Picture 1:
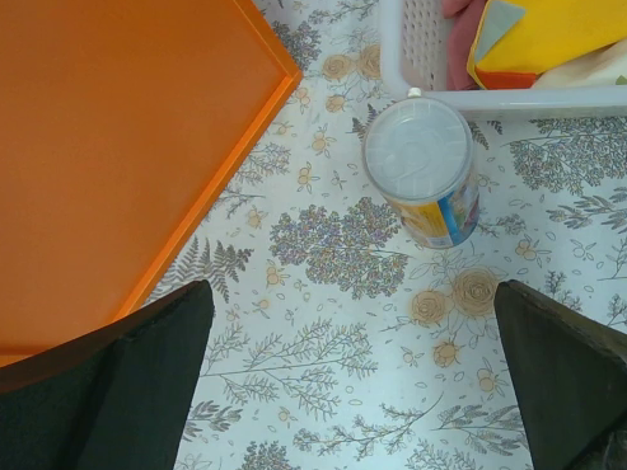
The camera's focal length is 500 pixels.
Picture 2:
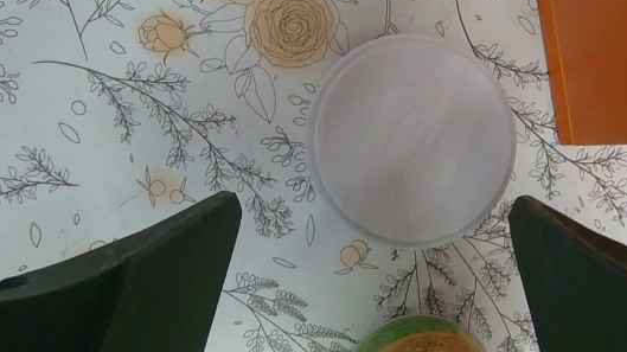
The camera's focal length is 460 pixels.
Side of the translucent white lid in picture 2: right.
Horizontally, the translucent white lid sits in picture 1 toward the right.
